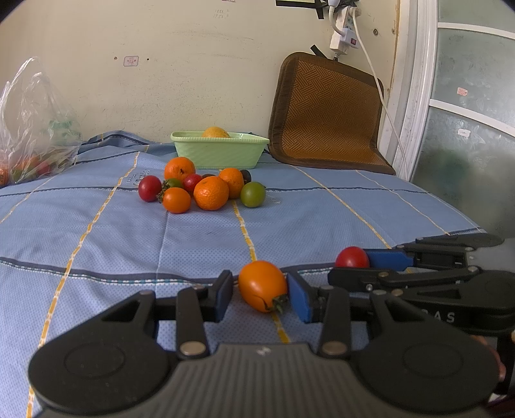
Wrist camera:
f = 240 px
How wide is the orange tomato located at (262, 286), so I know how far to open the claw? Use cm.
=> 2.9 cm
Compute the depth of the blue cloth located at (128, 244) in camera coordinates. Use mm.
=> 180 mm
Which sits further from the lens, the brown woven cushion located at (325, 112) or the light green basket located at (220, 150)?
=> the brown woven cushion
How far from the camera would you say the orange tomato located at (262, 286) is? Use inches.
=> 5.3 in
